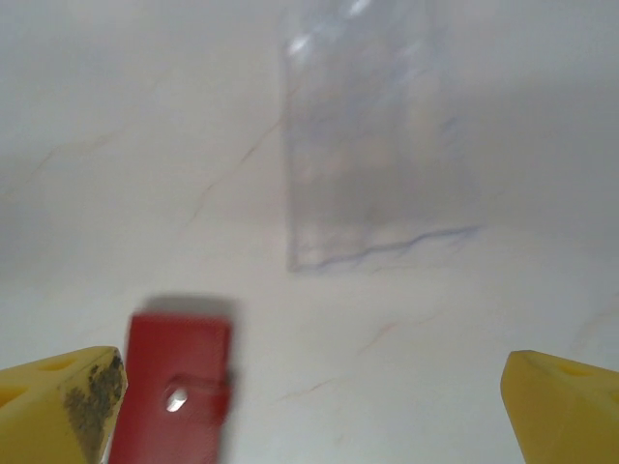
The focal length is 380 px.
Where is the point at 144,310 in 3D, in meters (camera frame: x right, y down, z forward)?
(-0.123, 0.059, 0.286)

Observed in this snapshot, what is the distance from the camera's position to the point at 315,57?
12.22 inches

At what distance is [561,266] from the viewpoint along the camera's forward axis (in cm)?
23.8

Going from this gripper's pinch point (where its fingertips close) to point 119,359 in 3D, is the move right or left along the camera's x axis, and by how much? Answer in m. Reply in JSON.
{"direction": "left", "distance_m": 0.047}

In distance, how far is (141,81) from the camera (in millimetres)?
340

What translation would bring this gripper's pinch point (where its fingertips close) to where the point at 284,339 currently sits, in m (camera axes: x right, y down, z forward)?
(-0.017, 0.040, 0.167)

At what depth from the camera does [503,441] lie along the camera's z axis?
221mm

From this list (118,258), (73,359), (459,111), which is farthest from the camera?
(118,258)

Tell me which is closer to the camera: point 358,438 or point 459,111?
point 358,438

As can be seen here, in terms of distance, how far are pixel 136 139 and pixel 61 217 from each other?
0.092 meters

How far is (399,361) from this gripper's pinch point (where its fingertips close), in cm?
16.7

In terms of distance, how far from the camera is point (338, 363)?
0.820 feet

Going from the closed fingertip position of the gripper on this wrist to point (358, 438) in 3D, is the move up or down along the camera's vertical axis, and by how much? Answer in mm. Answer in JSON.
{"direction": "down", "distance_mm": 96}

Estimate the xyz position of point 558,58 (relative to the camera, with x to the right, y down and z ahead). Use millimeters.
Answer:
(181, -125, 271)

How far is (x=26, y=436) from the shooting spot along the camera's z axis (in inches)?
2.53

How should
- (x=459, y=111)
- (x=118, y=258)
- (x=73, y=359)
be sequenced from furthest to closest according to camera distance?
(x=118, y=258), (x=459, y=111), (x=73, y=359)

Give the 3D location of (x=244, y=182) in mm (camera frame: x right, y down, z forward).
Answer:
(-49, -39, 296)

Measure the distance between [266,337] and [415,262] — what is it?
0.114 meters

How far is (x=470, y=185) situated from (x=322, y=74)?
0.144m

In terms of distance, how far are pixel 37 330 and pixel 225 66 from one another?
266 millimetres

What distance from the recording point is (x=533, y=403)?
8.2cm

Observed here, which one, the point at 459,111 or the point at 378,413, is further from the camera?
the point at 459,111

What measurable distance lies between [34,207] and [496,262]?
374 mm

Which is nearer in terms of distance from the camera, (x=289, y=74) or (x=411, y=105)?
(x=411, y=105)

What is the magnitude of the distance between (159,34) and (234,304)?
26.2cm

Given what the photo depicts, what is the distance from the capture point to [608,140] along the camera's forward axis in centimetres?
25.1

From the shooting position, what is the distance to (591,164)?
249mm
